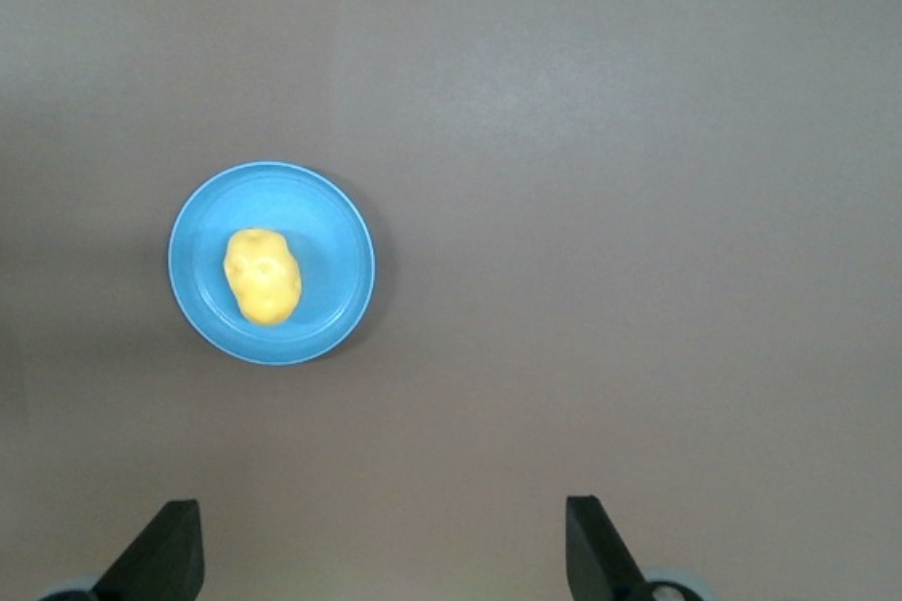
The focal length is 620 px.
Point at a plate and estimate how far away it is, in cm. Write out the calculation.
Location: (287, 199)
Edge pixels: (169, 263), (374, 263)
Size in pixels = 374 - 169 = 205 px
True size ≈ 19.7 cm
Distance = focal length × true size / size in pixels = 620 × 19.7 / 205 = 59.6 cm
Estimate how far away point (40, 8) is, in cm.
56.8
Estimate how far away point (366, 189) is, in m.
0.603
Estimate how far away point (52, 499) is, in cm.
66.5
